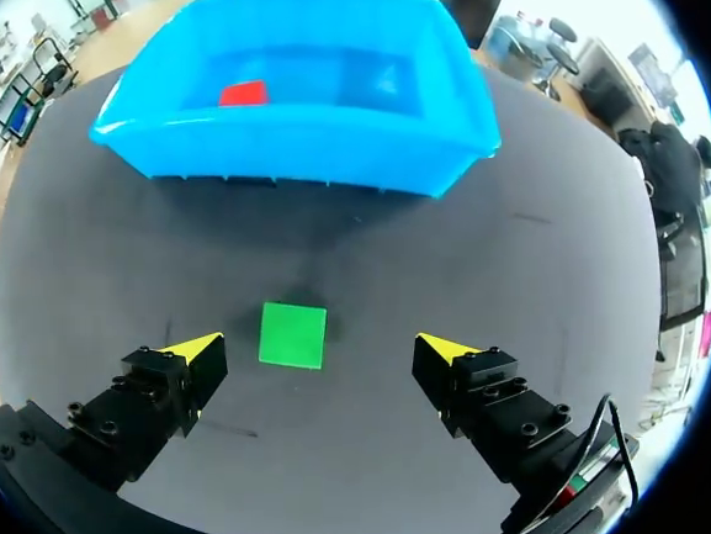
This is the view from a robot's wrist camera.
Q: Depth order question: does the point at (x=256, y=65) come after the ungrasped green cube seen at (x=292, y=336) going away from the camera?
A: Yes.
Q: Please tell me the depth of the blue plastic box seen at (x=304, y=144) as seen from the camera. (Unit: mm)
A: 113
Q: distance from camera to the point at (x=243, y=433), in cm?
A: 13.0
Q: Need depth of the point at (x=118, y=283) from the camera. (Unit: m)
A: 0.135
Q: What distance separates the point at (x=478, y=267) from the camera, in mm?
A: 161
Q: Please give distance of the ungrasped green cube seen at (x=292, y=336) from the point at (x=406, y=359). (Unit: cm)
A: 7.1
